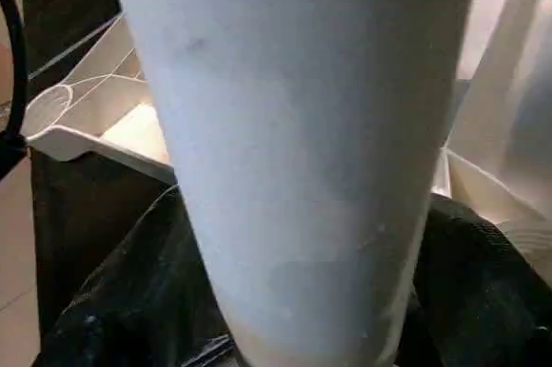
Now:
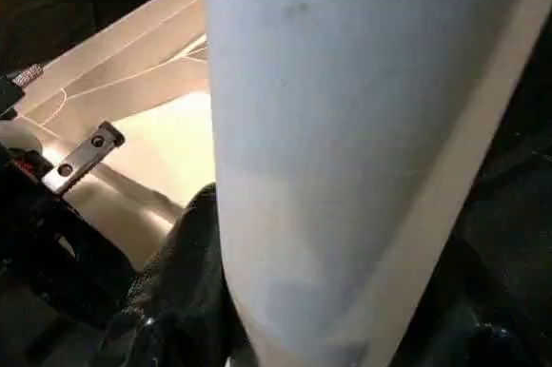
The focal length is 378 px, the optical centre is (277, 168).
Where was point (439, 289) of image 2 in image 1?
on the gripper
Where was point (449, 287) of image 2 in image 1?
on the gripper
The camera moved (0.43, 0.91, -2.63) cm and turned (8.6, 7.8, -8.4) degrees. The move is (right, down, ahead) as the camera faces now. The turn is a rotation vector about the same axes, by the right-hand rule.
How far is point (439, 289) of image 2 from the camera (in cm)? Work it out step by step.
In image 1: it moves with the camera, so can't triangulate
Estimated depth ~ 6.9 cm
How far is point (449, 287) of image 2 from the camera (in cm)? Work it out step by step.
In image 1: it moves with the camera, so can't triangulate
Estimated depth ~ 6.8 cm
